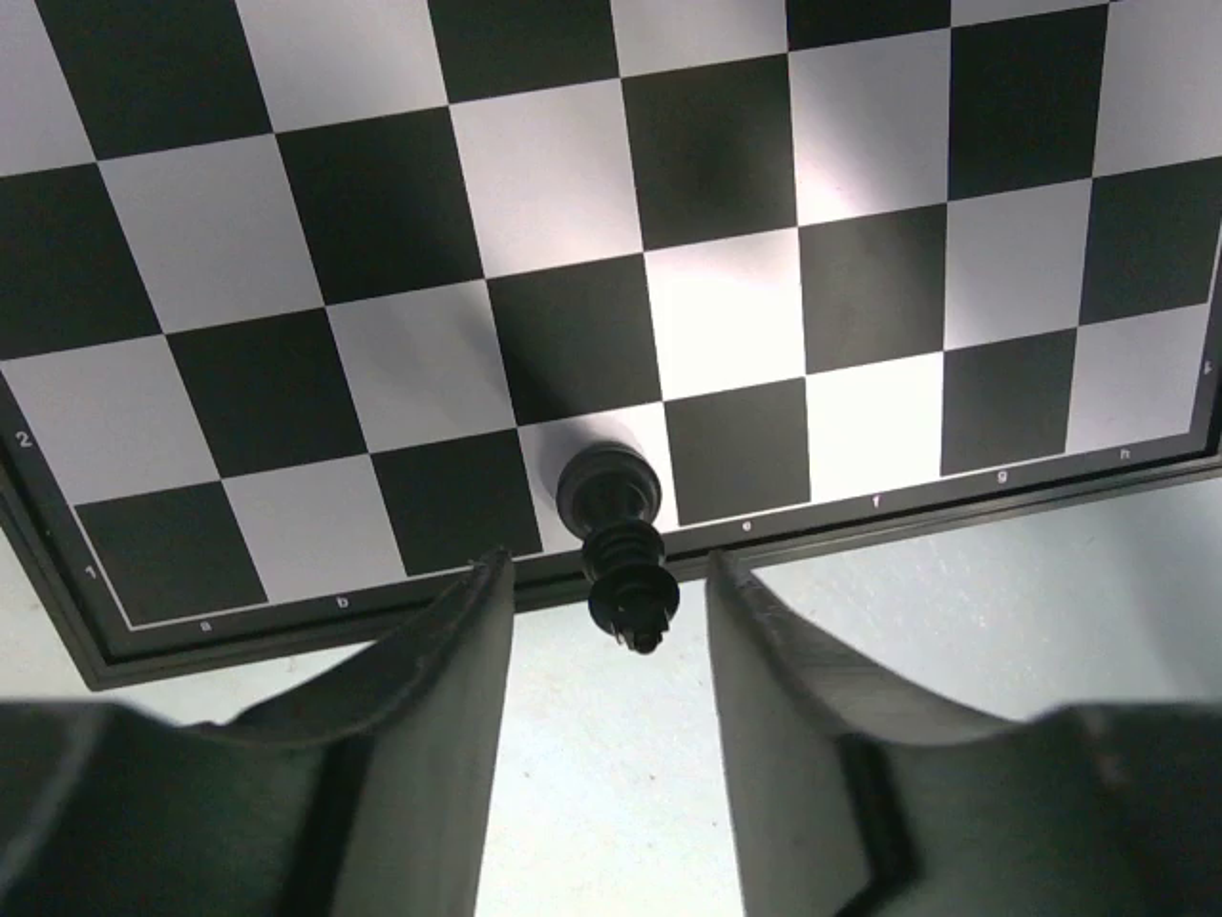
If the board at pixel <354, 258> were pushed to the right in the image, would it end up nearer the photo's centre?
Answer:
yes
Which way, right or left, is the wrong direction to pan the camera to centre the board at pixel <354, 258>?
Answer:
right
